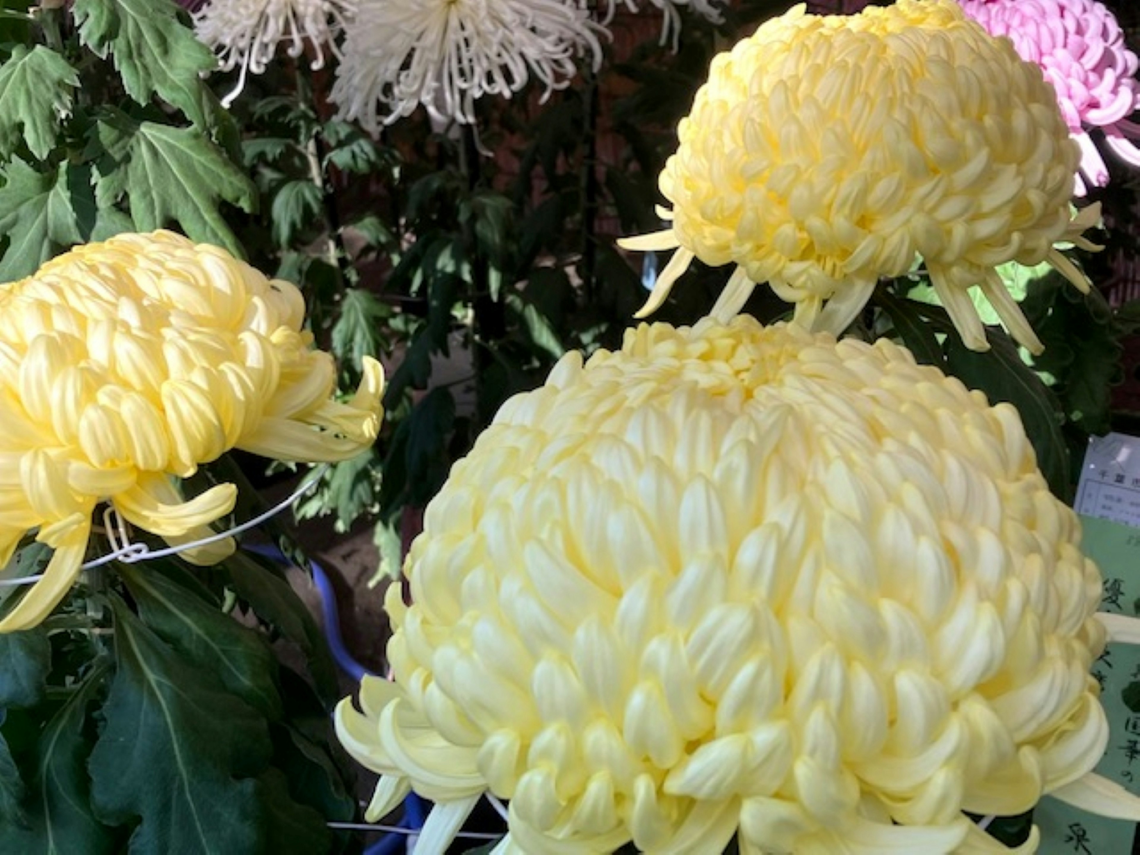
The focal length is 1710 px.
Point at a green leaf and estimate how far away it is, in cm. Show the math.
Pixel: (1021, 396)
Opposite edges: (955, 334), (1072, 494)
Apparent size = sqrt((1072 - 955)**2 + (494 - 334)**2) = 198 px
Real size ~ 7.2 cm
Distance = focal length * real size / apparent size = 1710 * 7.2 / 198 = 62.2 cm
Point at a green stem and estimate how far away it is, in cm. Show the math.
Pixel: (590, 184)
Opposite edges: (590, 70), (590, 305)
Apparent size = 305 - 70 = 235 px
Real size ~ 14.2 cm
Distance = focal length * real size / apparent size = 1710 * 14.2 / 235 = 103.3 cm
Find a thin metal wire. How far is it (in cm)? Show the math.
Pixel: (405, 831)
Opposite edges: (327, 824), (500, 836)
Apparent size = sqrt((500 - 327)**2 + (836 - 824)**2) = 173 px
Real size ~ 5.2 cm
Distance = focal length * real size / apparent size = 1710 * 5.2 / 173 = 51.4 cm
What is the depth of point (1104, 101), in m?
0.737
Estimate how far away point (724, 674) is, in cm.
38.5
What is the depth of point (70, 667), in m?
0.630
